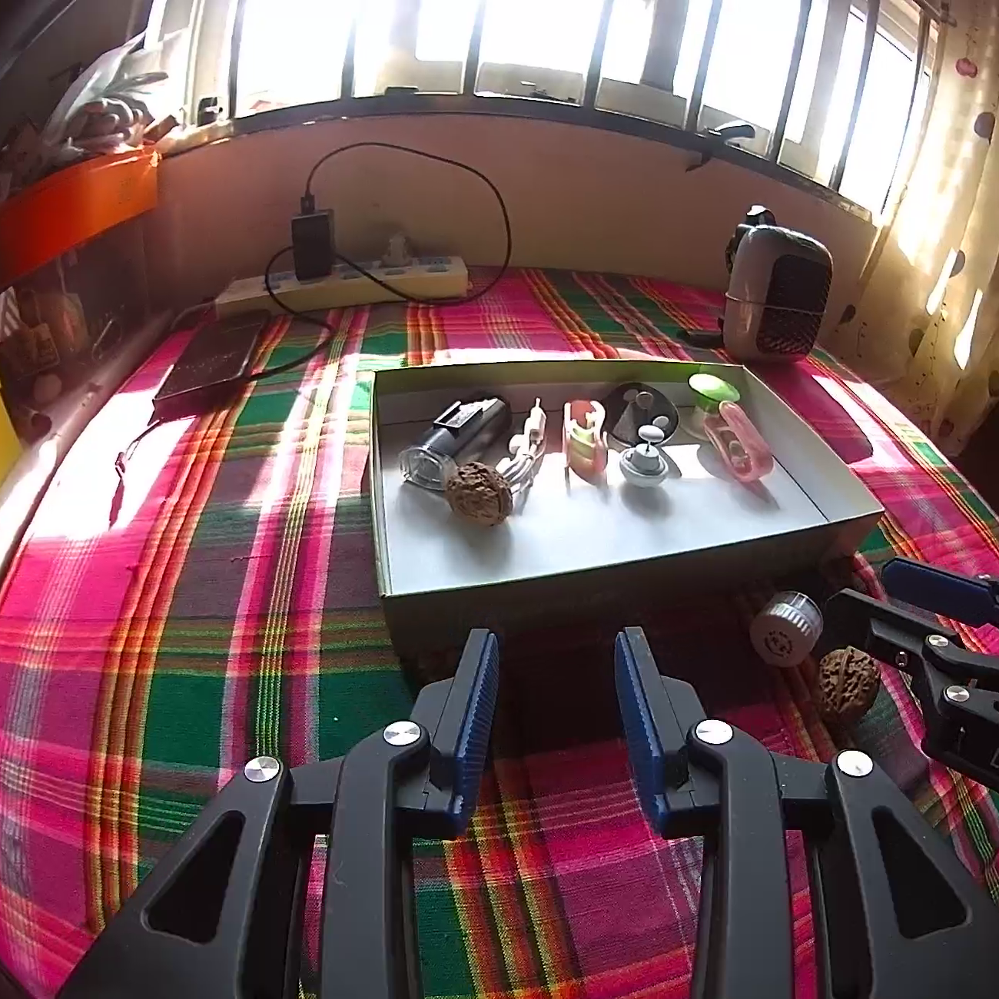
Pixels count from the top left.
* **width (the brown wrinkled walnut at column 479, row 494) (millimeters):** 29
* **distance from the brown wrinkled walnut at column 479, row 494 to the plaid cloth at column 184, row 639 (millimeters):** 140
